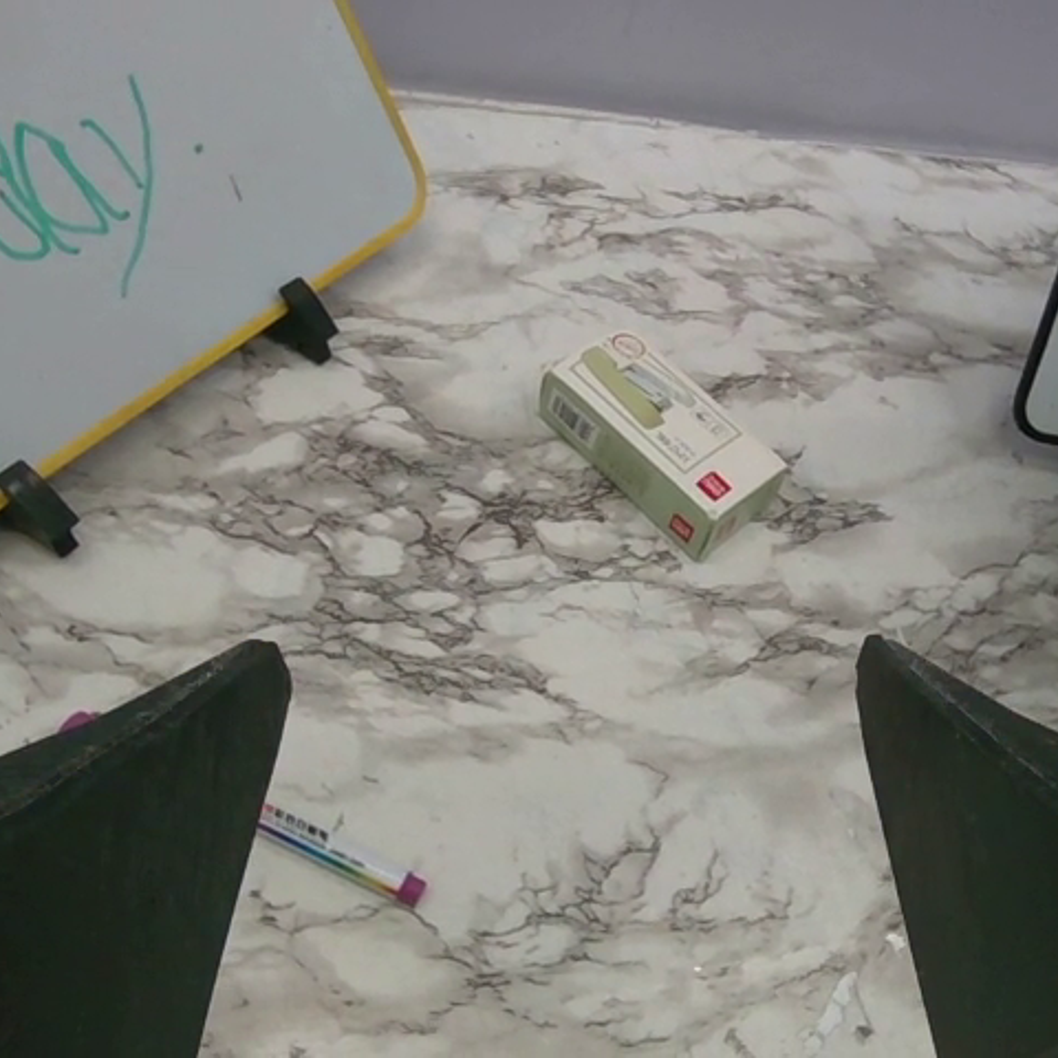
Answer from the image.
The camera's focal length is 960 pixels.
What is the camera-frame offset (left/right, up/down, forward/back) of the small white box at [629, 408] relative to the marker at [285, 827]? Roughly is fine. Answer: Right 122 mm, then up 162 mm, then forward 112 mm.
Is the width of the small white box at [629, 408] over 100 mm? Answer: No.
